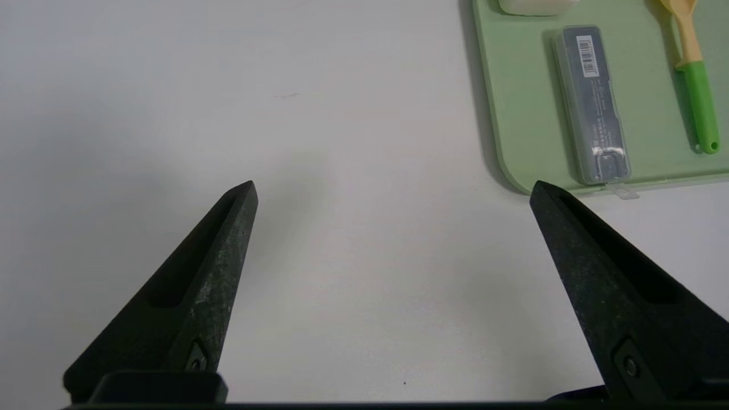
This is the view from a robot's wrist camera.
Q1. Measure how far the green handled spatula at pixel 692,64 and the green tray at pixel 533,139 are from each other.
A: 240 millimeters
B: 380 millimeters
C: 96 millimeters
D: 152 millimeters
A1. D

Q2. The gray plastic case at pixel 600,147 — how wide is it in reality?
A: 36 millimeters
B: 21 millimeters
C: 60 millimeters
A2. A

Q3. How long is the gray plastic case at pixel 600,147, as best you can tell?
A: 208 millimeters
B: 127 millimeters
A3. B

